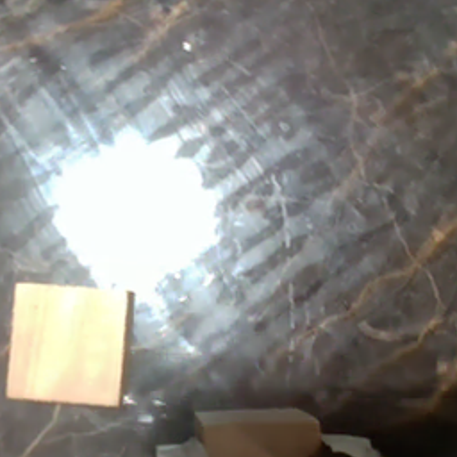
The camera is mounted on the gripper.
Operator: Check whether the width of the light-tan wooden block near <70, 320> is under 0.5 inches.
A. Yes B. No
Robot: B
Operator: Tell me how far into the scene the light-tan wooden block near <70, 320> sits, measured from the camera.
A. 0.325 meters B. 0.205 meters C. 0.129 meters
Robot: B
